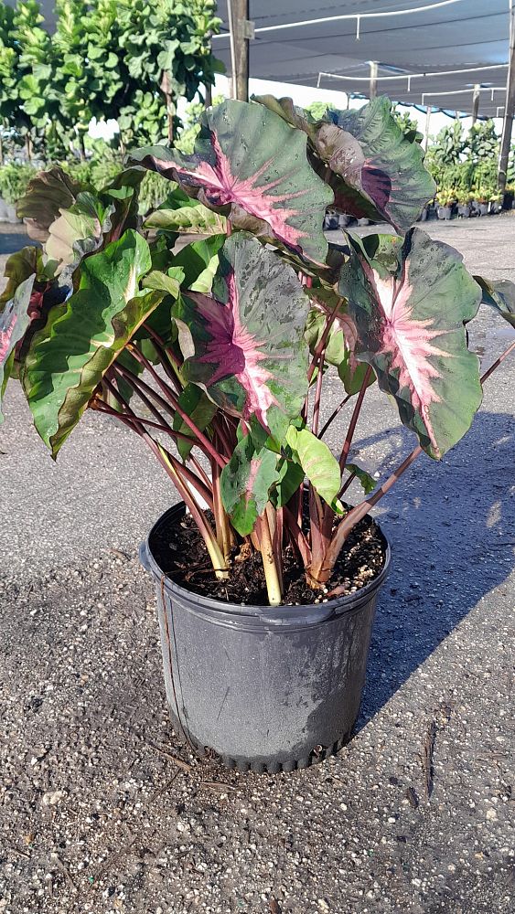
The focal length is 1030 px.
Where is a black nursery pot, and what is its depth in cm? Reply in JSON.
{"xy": [262, 669], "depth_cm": 116.9}
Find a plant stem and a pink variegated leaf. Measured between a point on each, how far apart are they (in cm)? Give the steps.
Plant stem: at (193, 509), depth ~ 124.9 cm
Pink variegated leaf: at (417, 331), depth ~ 105.5 cm
Offset in the image plane ~ 30.9 cm
Depth offset = 124.9 - 105.5 = 19.4 cm
Distance = sqrt(offset in the image plane**2 + depth offset**2) = sqrt(30.9**2 + 19.4**2) = 36.5 cm
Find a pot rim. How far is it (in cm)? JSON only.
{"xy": [254, 609], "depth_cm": 112.3}
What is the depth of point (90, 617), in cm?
155.1
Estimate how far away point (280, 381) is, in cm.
101.3
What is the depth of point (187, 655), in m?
1.217
